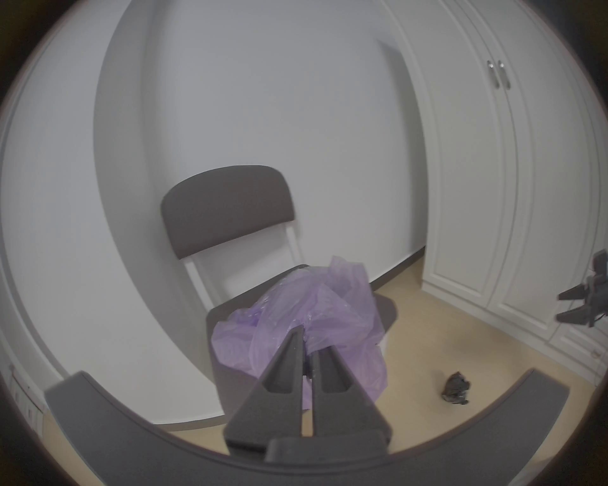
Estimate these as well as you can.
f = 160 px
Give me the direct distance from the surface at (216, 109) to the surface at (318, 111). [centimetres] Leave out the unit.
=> 38.2
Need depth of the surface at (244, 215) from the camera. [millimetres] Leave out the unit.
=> 455
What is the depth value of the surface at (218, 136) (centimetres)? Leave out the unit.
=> 43.4
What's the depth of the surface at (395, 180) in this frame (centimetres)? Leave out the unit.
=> 81.3
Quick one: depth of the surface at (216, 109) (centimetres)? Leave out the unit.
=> 40.2
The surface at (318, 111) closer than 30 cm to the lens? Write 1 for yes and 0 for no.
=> 0
